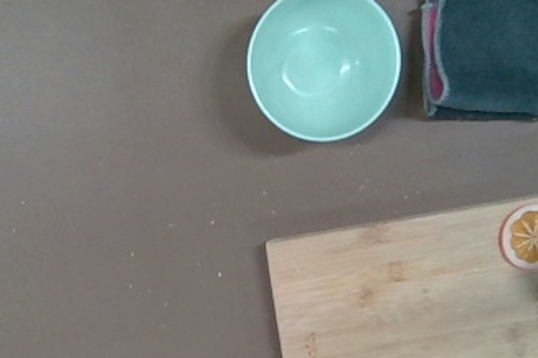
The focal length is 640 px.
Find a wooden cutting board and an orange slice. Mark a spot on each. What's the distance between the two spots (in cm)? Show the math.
Wooden cutting board: pixel (413, 335), depth ≈ 57.6 cm
Orange slice: pixel (535, 230), depth ≈ 55.6 cm
Difference across the image ≈ 13.9 cm
Depth difference = 57.6 − 55.6 = 2.0 cm
Distance = √(difference across the image² + depth difference²) = √(13.9² + 2.0²) = 14.0 cm
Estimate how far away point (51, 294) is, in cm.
58.0
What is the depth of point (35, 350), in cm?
58.9
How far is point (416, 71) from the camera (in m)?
0.547
